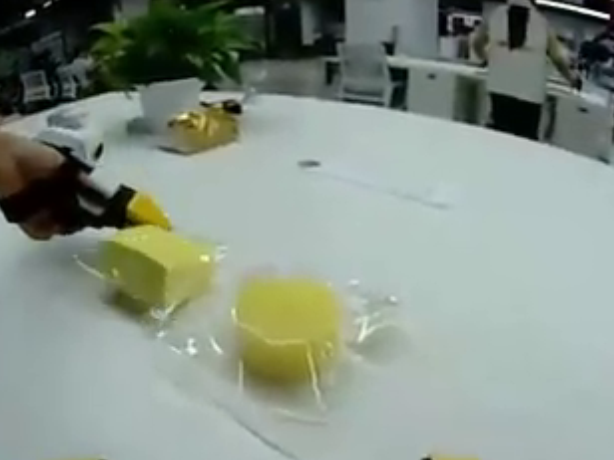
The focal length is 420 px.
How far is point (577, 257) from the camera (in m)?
0.40
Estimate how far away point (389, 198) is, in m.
0.55
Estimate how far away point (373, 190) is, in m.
0.57
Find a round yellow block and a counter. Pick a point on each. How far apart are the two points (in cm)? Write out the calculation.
Round yellow block: pixel (288, 327), depth ~ 27.8 cm
Counter: pixel (579, 327), depth ~ 30.0 cm
Gap in the image plane ~ 26.7 cm
Depth gap = 30.0 - 27.8 = 2.2 cm
Total distance = sqrt(gap in the image plane**2 + depth gap**2) = sqrt(26.7**2 + 2.2**2) = 26.8 cm
